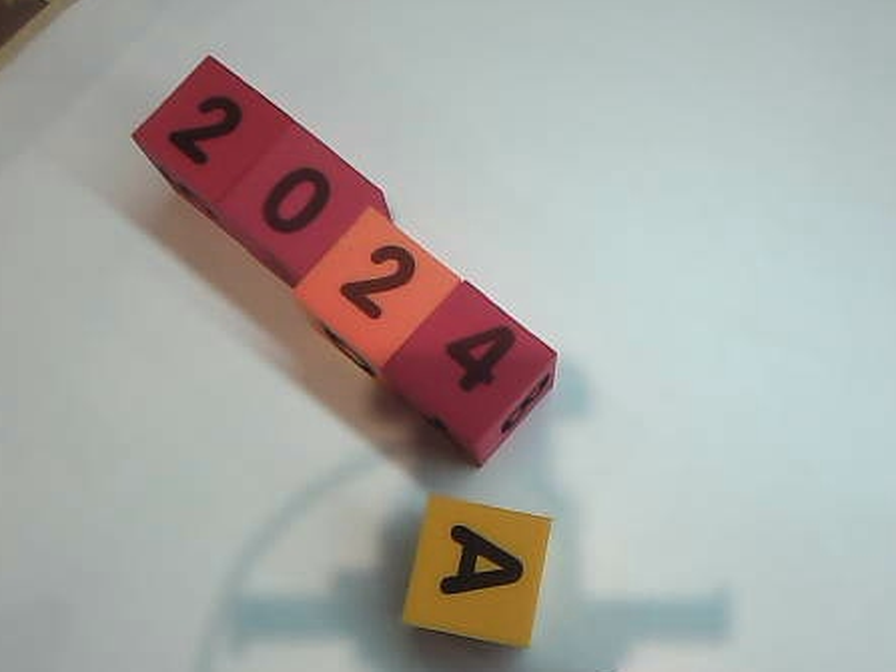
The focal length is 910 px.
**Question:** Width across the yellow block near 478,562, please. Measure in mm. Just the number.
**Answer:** 48

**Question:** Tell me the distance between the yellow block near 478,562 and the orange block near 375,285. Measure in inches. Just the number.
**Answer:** 4.7

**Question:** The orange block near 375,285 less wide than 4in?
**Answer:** Yes.

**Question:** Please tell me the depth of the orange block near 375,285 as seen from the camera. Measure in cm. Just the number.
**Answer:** 37.4

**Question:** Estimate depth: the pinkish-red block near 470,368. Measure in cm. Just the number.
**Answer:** 36.5

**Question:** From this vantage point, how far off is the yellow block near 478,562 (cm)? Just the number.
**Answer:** 34.8

